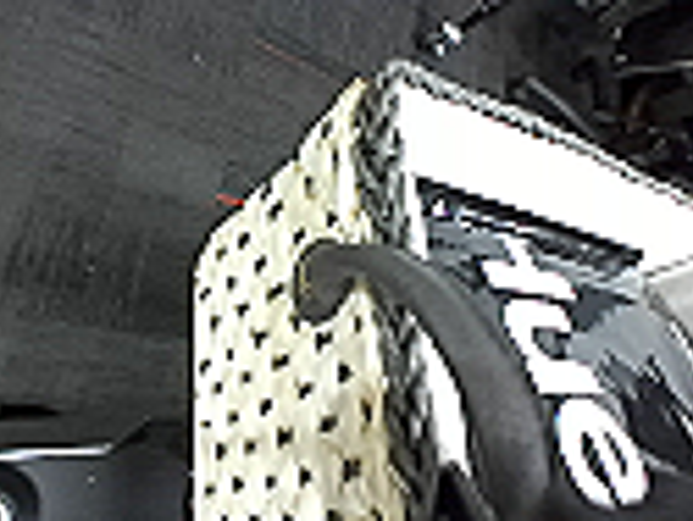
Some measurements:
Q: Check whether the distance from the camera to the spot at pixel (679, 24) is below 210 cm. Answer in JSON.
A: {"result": true}
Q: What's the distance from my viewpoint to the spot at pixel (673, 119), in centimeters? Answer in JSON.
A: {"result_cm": 102.2}
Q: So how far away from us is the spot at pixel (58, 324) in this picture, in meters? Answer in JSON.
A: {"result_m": 0.714}
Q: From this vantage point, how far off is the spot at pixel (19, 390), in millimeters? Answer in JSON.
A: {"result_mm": 678}
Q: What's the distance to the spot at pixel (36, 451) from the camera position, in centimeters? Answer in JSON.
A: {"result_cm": 45.9}
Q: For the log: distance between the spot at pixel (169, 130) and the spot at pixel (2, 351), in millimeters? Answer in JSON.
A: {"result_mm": 406}
